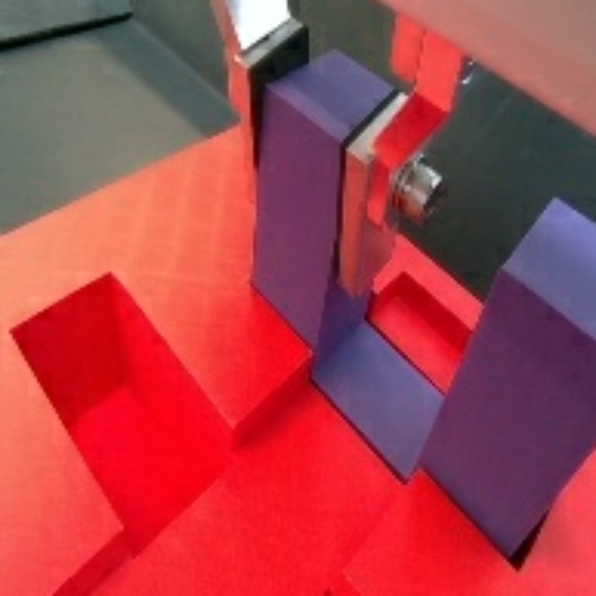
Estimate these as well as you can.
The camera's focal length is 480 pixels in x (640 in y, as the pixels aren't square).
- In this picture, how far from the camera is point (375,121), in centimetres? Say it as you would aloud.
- Thirteen centimetres.
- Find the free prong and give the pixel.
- (569,344)
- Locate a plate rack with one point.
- Not in frame.
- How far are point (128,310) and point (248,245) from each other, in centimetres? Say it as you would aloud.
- Five centimetres.
